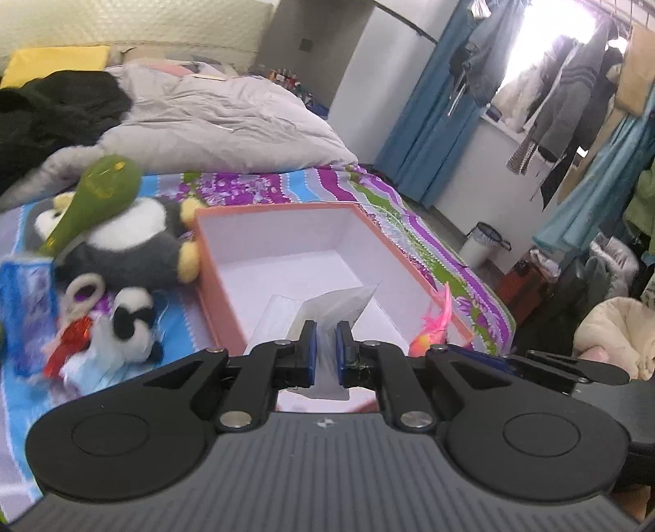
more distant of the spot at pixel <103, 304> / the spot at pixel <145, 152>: The spot at pixel <145, 152>.
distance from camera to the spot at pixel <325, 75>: 182.6 centimetres.
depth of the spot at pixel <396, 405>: 6.5 centimetres.
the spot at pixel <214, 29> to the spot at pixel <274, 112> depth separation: 32.4 centimetres.
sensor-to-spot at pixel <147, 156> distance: 54.9 centimetres.
